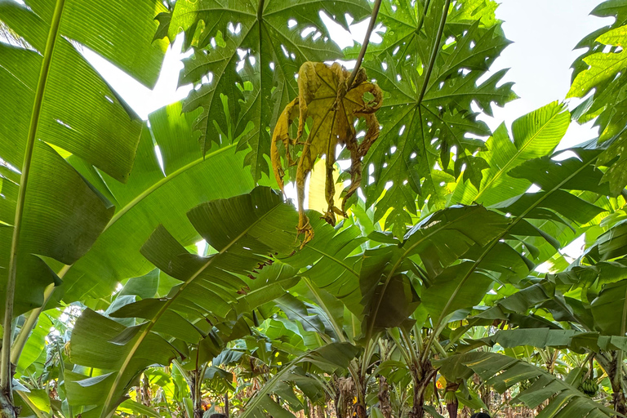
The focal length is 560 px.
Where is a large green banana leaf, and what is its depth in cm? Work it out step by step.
Position in the image: (153, 201)
Edges: (67, 300), (224, 144)
Apparent size = √((224 - 67)² + (300 - 144)²) = 221 px
Real size ≈ 122.8 cm
Depth = focal length · real size / apparent size = 560 · 122.8 / 221 = 311.2 cm
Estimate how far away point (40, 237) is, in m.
2.547
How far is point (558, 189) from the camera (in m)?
2.855
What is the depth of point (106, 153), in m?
2.552
